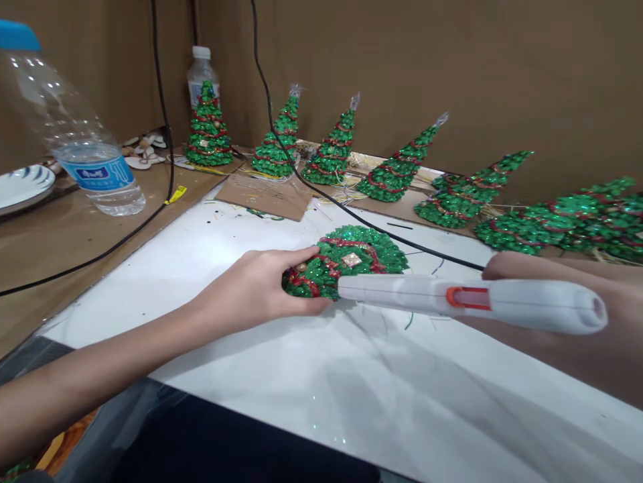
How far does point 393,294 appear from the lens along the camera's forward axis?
0.425ft

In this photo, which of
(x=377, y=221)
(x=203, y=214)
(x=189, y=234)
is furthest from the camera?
(x=377, y=221)

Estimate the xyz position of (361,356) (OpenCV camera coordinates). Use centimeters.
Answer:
(3.7, 15.3, 23.1)

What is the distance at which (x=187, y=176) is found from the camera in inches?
13.64

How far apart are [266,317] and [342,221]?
0.295 meters

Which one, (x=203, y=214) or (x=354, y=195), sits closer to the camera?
(x=203, y=214)

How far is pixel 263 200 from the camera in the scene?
0.371m

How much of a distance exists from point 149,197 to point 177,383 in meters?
0.325

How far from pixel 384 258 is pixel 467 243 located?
0.299 meters

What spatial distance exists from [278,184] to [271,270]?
32.3 cm

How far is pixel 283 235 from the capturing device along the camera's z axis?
12.85 inches

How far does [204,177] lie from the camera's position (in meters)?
0.361

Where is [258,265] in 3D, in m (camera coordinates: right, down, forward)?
(-0.049, 0.025, 0.159)

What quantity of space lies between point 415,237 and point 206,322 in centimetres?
38.5

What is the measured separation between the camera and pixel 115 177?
0.193 metres

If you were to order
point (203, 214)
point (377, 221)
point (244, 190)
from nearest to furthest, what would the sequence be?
point (203, 214), point (244, 190), point (377, 221)

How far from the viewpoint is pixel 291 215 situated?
368 mm

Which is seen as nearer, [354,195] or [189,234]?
[189,234]

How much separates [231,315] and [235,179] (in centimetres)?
35.9

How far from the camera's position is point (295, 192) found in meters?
0.416

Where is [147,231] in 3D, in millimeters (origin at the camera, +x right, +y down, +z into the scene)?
(-238, -19, 242)

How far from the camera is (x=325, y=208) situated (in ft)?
1.385

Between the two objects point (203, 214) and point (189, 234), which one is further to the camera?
point (203, 214)
